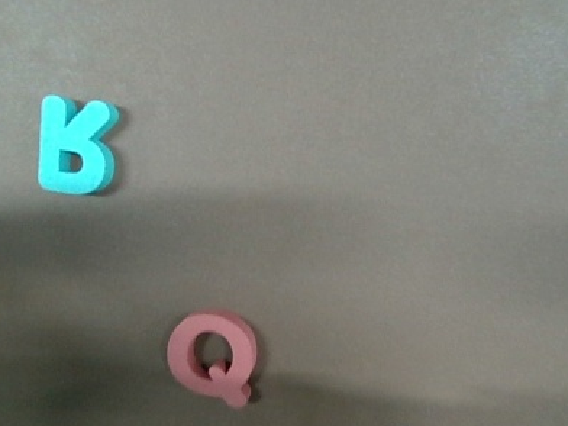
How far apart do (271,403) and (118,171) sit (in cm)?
10.4

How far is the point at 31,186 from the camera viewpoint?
0.216 metres

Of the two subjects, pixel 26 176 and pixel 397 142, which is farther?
pixel 26 176

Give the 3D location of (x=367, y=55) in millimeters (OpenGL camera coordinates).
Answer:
(28, 53, -192)

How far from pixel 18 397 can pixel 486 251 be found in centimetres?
19.2

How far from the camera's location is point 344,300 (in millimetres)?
202

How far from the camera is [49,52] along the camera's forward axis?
209 mm

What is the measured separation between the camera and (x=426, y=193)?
19.3 centimetres

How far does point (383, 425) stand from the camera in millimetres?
204

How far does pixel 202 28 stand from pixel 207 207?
0.205 ft

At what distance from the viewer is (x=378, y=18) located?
0.190 metres

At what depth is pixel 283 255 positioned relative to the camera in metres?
0.204

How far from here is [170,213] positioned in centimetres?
20.9

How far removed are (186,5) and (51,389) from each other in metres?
0.156

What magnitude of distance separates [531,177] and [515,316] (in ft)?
0.161

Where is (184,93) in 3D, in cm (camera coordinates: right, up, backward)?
(-3.5, 4.2, -20.3)

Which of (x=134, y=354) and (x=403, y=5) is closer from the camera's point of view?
(x=403, y=5)

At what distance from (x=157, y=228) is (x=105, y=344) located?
2.02 inches

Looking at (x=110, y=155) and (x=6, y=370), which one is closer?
(x=110, y=155)

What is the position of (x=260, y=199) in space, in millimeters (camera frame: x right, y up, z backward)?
(-8, 5, -203)

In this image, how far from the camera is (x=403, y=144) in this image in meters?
0.193
